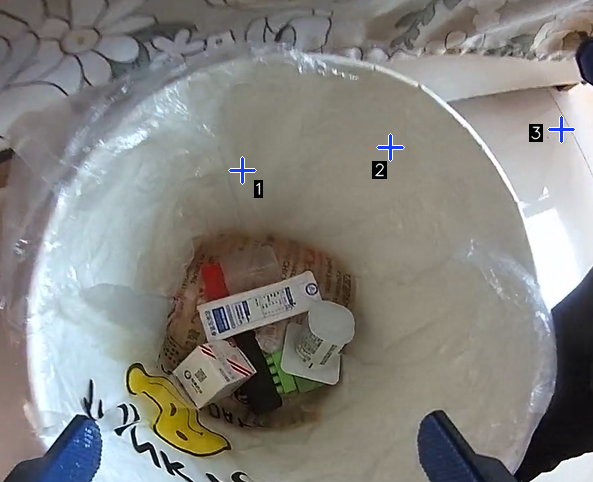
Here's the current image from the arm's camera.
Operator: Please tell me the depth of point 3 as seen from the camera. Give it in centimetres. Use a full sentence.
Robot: The depth of point 3 is 64.9 cm.
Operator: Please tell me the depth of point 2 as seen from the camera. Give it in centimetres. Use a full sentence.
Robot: Measured from the camera, point 2 is 23.4 cm away.
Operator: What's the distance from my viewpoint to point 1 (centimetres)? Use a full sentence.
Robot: The distance between the camera and point 1 comes out to 27.8 cm.
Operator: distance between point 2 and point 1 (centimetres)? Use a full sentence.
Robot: The 3D distance between point 2 and point 1 comes to 10.4 cm.
